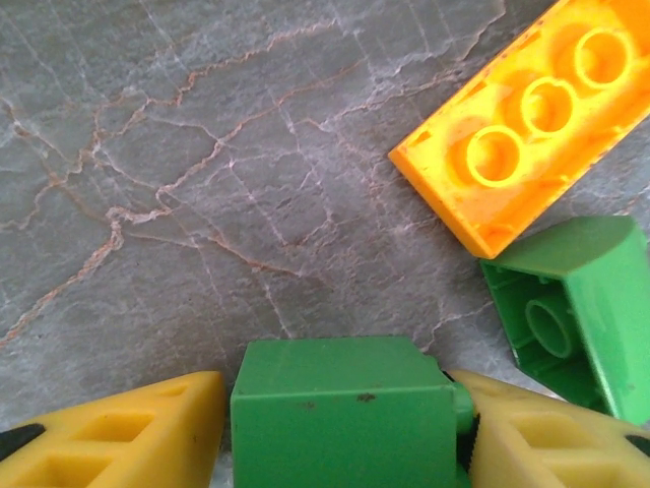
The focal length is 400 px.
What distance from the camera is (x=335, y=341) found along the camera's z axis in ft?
0.310

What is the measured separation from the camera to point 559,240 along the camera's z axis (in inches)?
3.46

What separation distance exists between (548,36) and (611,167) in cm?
3.8

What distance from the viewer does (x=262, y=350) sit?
0.292 ft

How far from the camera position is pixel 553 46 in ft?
0.291

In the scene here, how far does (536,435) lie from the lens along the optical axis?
0.070 metres

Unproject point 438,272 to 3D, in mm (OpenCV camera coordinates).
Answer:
(29, 7, 99)

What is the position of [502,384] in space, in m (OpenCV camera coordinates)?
(0.037, 0.028, 0.080)

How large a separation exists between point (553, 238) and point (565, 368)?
2.9 cm

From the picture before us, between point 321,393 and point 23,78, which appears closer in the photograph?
point 321,393

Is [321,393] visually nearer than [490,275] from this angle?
Yes

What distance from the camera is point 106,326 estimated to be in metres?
0.093

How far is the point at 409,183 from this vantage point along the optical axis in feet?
0.318

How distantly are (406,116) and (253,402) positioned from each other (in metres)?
0.072

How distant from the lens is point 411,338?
9.9 centimetres

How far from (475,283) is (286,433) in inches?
2.36
